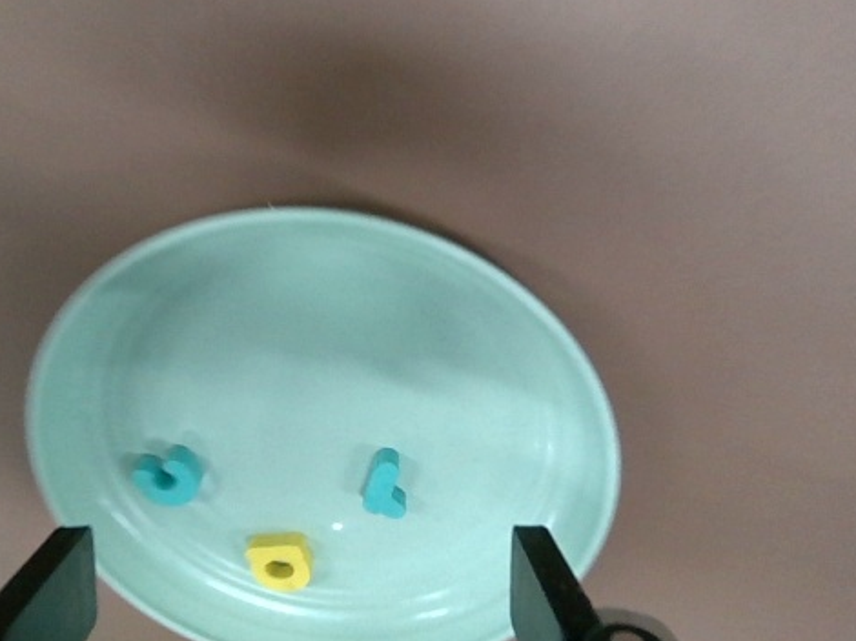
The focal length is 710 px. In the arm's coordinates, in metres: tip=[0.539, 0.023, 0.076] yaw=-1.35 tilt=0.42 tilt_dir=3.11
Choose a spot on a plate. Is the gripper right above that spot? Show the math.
Plate: pixel (294, 346)
Spot straight below the gripper: (345, 341)
Error right in the image: about -0.018 m
Error up in the image: about -0.003 m
Image right, in the arm's axes = (cos(yaw), sin(yaw)) = (cos(-1.35), sin(-1.35)) = (0.219, -0.976)
Image up, in the arm's axes = (-sin(yaw), cos(yaw)) = (0.976, 0.219)
Move = error right * image right + error up * image up = -0.018 * (0.219, -0.976) + (-0.003) * (0.976, 0.219) = (-0.007, 0.017) m
Target = tip + move = (0.539, 0.023) + (-0.007, 0.017) = (0.532, 0.040) m
Length of the move = sqrt((-0.007)^2 + 0.017^2) = 0.018 m
Lined up (within 0.02 m)? 0.018 < 0.02, so yes
